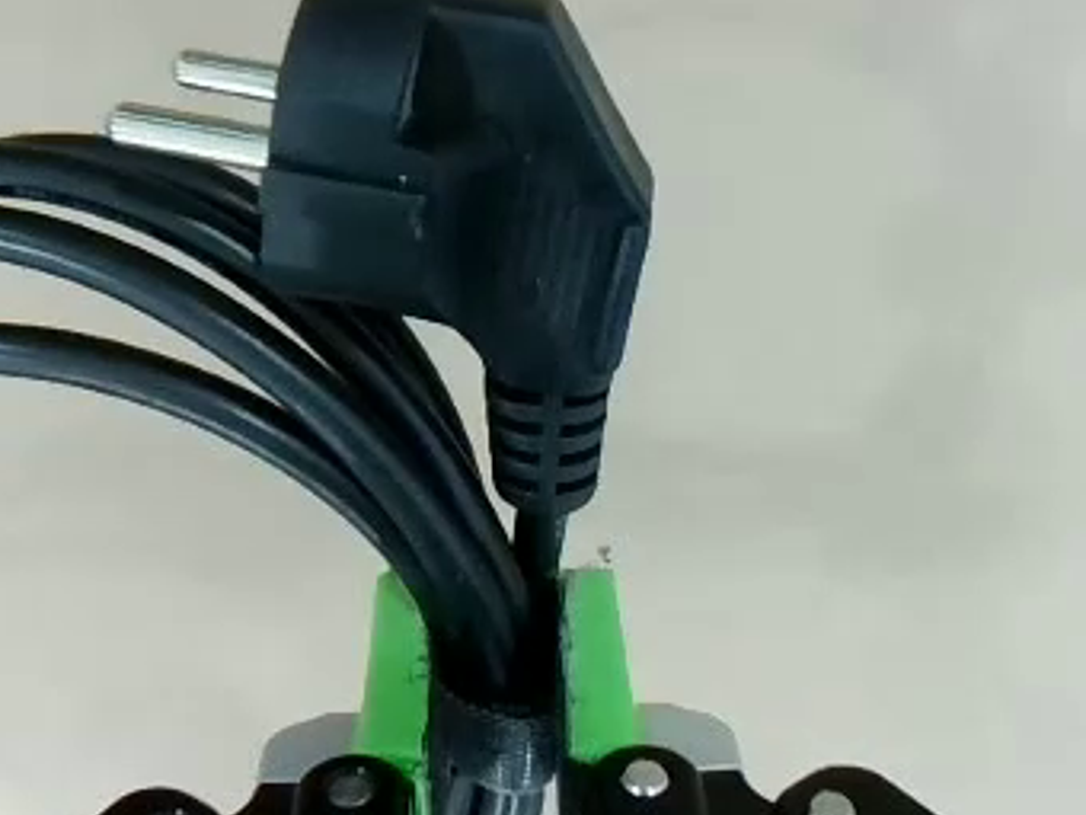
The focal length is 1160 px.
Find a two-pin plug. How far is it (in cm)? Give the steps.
Pixel: (439, 158)
Endpoints: (353, 303), (586, 49)
Size in pixels = √((586 - 353)² + (303 - 49)²) = 345 px
True size ≈ 3.4 cm
Distance from the camera = focal length · true size / size in pixels = 1160 · 3.4 / 345 = 11.4 cm
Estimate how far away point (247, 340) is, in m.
0.121
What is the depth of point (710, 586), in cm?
28.9
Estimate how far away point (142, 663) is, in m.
0.313
